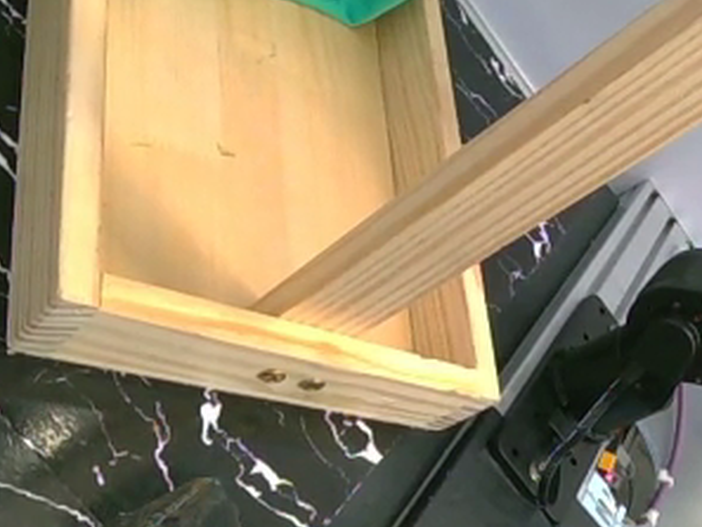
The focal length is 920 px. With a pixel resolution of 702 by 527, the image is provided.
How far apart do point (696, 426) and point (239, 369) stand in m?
0.442

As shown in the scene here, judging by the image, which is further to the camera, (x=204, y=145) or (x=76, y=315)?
(x=204, y=145)

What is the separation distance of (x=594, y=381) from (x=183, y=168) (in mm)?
277

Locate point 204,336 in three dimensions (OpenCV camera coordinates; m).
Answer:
(-0.060, 0.031, 0.400)

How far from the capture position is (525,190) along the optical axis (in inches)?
13.57

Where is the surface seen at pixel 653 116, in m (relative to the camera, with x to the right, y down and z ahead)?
(0.103, -0.051, 0.310)

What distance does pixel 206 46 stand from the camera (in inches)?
21.50

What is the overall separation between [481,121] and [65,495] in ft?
1.431

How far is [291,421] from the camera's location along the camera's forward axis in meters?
0.472

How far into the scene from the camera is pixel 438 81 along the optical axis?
59.9cm

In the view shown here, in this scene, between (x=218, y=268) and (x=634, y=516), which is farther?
(x=634, y=516)

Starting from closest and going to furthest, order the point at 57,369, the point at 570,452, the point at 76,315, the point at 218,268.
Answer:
the point at 76,315 < the point at 57,369 < the point at 218,268 < the point at 570,452

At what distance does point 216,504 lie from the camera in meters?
0.140

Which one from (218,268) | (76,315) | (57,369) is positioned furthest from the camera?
(218,268)

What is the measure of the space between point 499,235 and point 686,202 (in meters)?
0.539

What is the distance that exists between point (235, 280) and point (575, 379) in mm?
237

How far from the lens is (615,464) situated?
0.620 meters

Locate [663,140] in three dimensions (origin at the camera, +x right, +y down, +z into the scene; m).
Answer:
(0.111, -0.044, 0.323)

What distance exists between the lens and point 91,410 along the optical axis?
0.410 meters

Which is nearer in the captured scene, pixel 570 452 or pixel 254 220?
pixel 254 220

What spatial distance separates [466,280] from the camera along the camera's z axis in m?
0.520

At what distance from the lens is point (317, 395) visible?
1.535ft

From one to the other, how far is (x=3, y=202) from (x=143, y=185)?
2.59 inches
